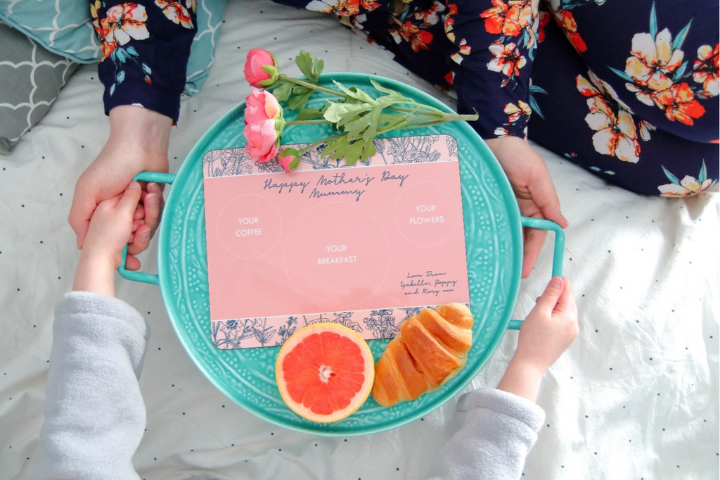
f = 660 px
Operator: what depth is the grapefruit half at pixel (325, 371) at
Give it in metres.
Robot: 0.678
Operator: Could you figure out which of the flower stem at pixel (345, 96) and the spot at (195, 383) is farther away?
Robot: spot at (195, 383)
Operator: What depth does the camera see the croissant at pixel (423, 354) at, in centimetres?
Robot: 67.9
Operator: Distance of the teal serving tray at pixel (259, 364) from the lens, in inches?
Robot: 29.1
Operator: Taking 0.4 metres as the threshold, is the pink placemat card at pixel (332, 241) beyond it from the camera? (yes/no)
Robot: Yes
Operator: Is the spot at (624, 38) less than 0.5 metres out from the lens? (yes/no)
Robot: No
